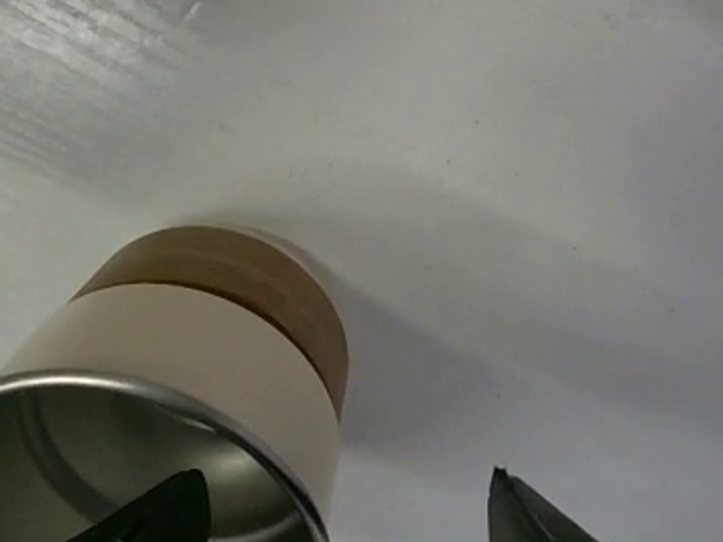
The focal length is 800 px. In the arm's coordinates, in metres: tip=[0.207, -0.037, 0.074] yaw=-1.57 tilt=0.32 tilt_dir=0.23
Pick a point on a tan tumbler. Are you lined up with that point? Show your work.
Tan tumbler: pixel (198, 356)
Going straight down, the gripper lands at: (345, 490)
Offset right in the image ≈ -0.024 m
Offset up in the image ≈ 0.030 m
Image right, in the arm's axes = (cos(yaw), sin(yaw)) = (cos(-1.57), sin(-1.57)) = (0.001, -1.000)
Image up, in the arm's axes = (-sin(yaw), cos(yaw)) = (1.000, 0.001)
Move = offset right · image right + offset up · image up = -0.024 · (0.001, -1.000) + 0.030 · (1.000, 0.001) = (0.030, 0.024) m
Goal = tip + move = (0.207, -0.037) + (0.030, 0.024) = (0.237, -0.013) m
Distance to move = √(0.030² + 0.024²) = 0.038 m
Lined up (within 0.02 m)? 0.038 ≥ 0.02, so no
